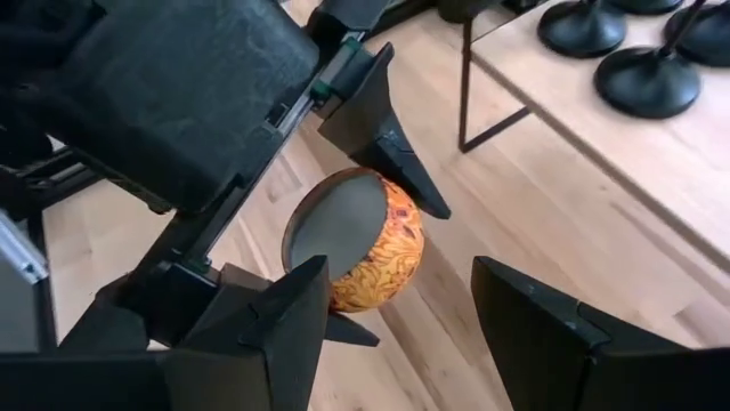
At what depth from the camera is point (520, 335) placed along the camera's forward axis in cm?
7.8

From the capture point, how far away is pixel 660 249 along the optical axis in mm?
365

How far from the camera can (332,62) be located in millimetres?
143

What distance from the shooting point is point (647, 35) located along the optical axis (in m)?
0.31

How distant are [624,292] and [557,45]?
23.8 cm

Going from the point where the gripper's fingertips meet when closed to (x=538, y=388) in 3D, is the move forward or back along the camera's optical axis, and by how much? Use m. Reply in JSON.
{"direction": "back", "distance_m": 0.037}

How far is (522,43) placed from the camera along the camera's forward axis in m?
0.32

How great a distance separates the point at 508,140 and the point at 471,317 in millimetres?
222

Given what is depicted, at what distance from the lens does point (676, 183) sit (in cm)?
24.1

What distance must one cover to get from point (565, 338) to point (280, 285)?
57mm

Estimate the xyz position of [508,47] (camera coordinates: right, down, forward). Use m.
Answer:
(0.119, -0.139, 0.323)

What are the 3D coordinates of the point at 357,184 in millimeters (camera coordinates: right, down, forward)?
(-7, -10, 165)

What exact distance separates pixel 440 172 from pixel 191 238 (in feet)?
1.15

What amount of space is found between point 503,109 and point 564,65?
17.4 centimetres

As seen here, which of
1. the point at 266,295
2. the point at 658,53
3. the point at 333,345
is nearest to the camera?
the point at 266,295

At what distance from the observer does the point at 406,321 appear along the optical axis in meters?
0.36

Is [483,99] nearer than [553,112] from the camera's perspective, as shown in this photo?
No

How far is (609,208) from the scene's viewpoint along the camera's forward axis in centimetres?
39.3

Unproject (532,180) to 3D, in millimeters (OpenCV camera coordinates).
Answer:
(182, -28, 421)

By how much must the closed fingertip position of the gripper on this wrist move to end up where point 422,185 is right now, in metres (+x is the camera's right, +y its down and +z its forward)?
(0.012, -0.027, 0.055)

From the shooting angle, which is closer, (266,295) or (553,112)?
(266,295)

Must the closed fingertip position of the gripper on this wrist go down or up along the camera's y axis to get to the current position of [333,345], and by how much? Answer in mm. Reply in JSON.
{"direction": "down", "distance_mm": 118}

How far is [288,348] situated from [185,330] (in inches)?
2.77

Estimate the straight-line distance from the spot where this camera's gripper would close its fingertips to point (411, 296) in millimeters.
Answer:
278

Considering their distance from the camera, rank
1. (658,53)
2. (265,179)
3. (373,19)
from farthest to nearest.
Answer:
(265,179)
(658,53)
(373,19)

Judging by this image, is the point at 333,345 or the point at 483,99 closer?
the point at 333,345

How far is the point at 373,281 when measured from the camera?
146mm
